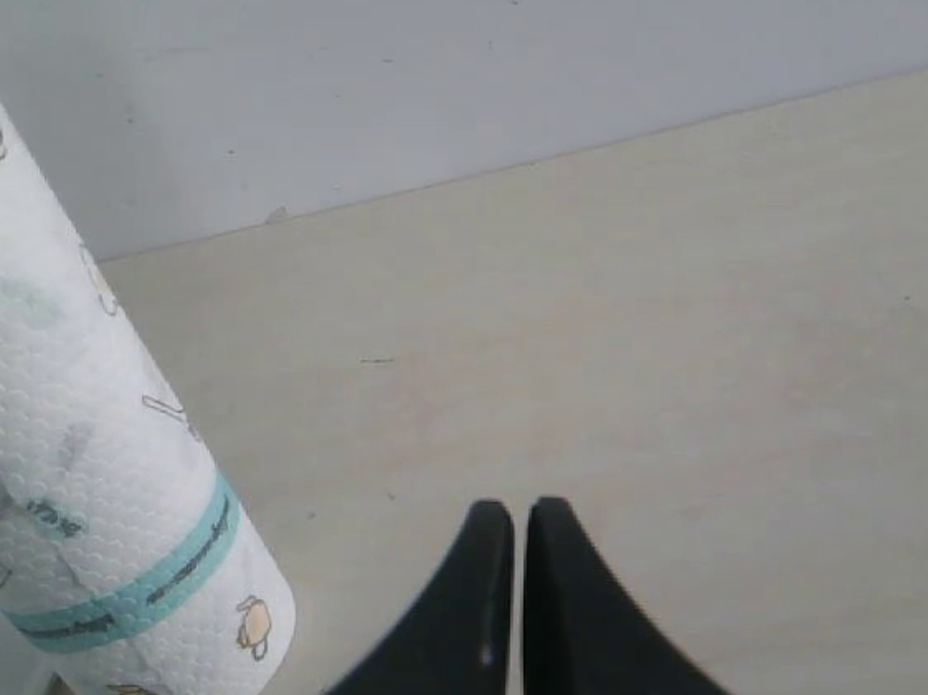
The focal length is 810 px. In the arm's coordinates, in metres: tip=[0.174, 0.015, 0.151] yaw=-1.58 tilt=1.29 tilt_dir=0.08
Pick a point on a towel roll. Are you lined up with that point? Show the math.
Towel roll: at (116, 525)
Where the gripper would land, going straight down: below the image
Error right in the image ≈ -0.151 m
Error up in the image ≈ 0.095 m
Image right, in the arm's axes = (cos(yaw), sin(yaw)) = (cos(-1.58), sin(-1.58)) = (-0.009, -1.000)
Image up, in the arm's axes = (-sin(yaw), cos(yaw)) = (1.000, -0.009)
Move = error right × image right + error up × image up = -0.151 × (-0.009, -1.000) + 0.095 × (1.000, -0.009) = (0.096, 0.150) m
New position = tip + move = (0.174, 0.015) + (0.096, 0.150) = (0.270, 0.165) m
Length of the move = √(0.096² + 0.150²) = 0.178 m
Lined up (within 0.02 m)? 0.178 ≥ 0.02, so no
